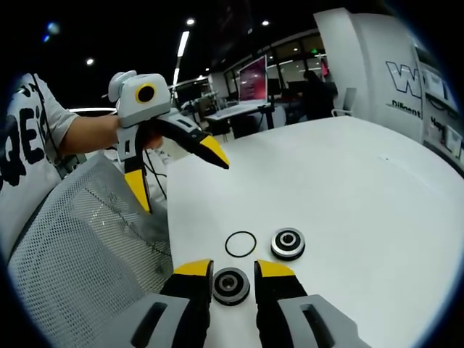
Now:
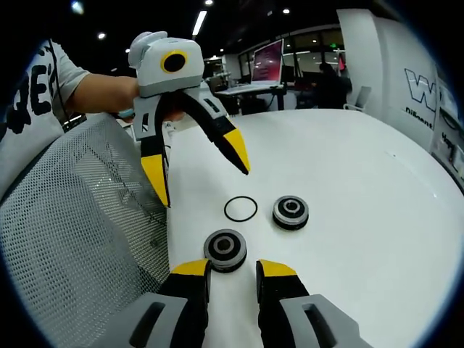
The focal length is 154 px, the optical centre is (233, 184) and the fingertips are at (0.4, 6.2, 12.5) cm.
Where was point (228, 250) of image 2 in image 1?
[232, 287]
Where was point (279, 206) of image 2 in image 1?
[276, 241]
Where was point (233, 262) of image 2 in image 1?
[237, 298]
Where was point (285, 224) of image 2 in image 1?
[283, 257]
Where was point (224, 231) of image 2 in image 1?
[227, 270]
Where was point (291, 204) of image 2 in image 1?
[287, 237]
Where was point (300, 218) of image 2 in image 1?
[297, 249]
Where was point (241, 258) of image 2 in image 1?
[244, 293]
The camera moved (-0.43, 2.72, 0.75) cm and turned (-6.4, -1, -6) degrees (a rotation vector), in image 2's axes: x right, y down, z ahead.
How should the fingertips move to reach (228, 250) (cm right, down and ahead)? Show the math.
In image 1: (232, 287)
Lens distortion: too large to triangulate
Depth ≈ 13.4 cm
Right of the camera ≈ -0.5 cm
Down from the camera ≈ 6.2 cm
Offset = (right, down, depth) − fingertips = (-0.5, 6.2, 13.4) − (0.4, 6.2, 12.5) = (-0.9, 0.0, 0.9) cm
Is that point where the fingertips would close? maybe
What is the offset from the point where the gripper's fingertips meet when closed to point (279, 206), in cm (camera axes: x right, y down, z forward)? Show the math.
In image 1: (276, 241)
Lens distortion: too large to triangulate
Depth ≈ 16.8 cm
Right of the camera ≈ 5.2 cm
Down from the camera ≈ 2.6 cm
Offset = (right, down, depth) − fingertips = (5.2, 2.6, 16.8) − (0.4, 6.2, 12.5) = (4.8, -3.6, 4.3) cm
Is that point where the fingertips would close? no
